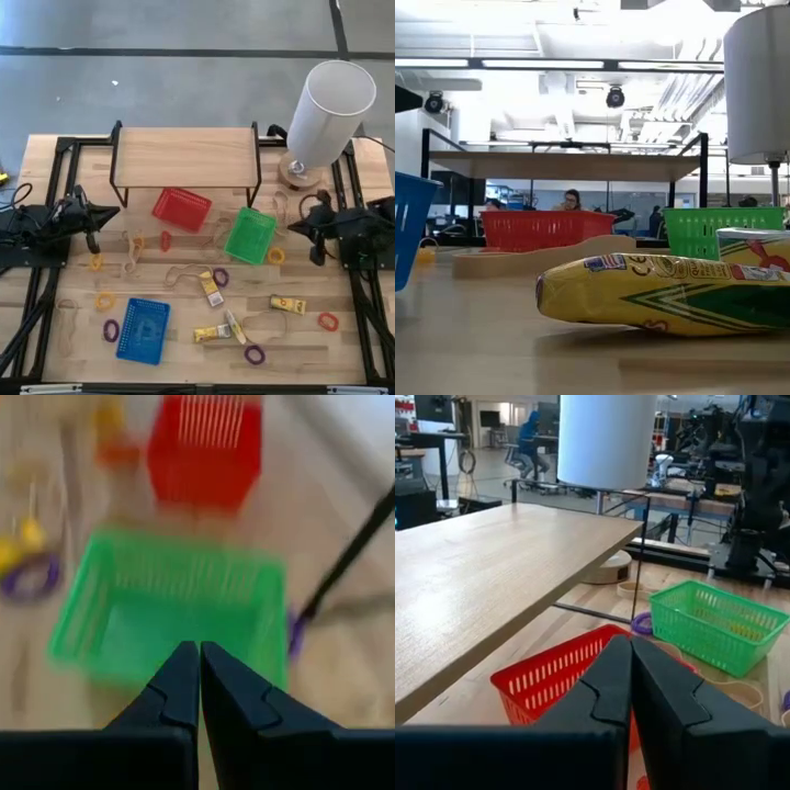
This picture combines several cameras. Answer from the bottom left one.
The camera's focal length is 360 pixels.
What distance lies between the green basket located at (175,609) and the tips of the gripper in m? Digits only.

0.197

